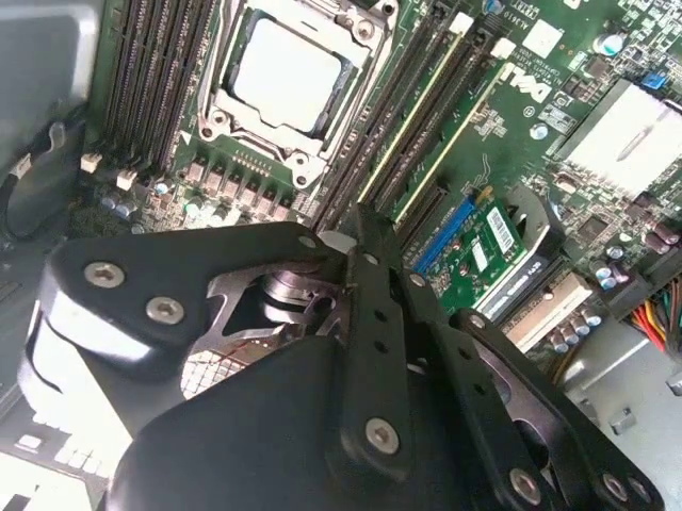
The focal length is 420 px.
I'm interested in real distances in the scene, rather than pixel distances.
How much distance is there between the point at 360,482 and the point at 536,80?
0.198m

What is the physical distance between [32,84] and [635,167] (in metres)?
0.280

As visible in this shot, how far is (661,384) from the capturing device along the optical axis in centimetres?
21.8

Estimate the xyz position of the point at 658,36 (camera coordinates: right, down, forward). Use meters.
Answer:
(0.138, -0.094, 0.181)

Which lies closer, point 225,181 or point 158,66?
point 158,66

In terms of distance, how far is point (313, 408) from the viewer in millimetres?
73

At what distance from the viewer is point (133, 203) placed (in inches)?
9.96

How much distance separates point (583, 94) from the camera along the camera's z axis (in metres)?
0.196

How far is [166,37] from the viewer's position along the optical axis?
0.200 m

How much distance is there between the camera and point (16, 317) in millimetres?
199

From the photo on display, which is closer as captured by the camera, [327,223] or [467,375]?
[467,375]

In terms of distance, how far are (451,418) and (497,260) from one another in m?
0.112

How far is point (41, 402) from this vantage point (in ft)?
0.266

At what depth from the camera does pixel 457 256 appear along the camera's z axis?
0.215 m

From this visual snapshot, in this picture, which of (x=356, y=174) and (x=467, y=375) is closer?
(x=467, y=375)

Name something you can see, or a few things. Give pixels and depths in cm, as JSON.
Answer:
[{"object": "CPU socket", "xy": [287, 75], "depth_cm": 19.9}]

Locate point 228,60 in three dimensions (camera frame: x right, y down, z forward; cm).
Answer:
(-5.3, -9.2, 20.1)

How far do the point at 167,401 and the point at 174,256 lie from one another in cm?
2.9
